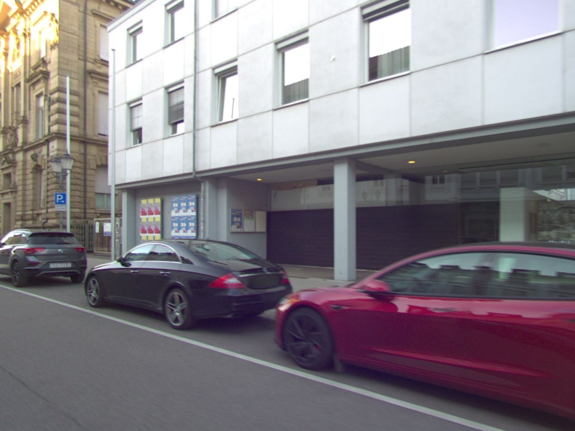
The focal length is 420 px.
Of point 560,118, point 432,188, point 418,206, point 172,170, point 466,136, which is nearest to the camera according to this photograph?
point 560,118

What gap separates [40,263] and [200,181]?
6.54 m

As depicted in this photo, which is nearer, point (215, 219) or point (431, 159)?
point (431, 159)

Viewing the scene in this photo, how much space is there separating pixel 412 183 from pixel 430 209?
2.23 metres

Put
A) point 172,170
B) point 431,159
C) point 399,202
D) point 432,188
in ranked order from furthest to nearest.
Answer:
point 172,170 > point 432,188 > point 399,202 > point 431,159

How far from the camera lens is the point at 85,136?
1073 inches

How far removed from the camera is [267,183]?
17.6m

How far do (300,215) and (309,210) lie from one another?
46 centimetres

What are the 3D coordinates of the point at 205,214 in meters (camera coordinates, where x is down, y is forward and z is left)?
(-0.04, 16.18, 3.18)

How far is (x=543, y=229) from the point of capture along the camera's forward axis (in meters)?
11.2

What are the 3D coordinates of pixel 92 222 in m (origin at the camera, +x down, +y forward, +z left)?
(0.44, 27.29, 12.88)

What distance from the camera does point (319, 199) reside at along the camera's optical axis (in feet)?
53.3

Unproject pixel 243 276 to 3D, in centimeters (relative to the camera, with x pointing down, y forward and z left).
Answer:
(92, 639, 67)

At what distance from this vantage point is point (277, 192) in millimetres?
17700

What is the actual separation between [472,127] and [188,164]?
10569 millimetres

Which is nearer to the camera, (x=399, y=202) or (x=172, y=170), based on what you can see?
(x=399, y=202)

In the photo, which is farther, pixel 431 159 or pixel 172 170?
pixel 172 170

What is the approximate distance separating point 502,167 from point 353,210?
4.75 m

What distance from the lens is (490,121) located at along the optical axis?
917 centimetres

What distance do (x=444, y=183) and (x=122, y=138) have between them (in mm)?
14696

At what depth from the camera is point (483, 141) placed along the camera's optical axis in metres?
10.0

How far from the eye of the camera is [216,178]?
53.9 ft

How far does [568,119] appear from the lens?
8357 mm
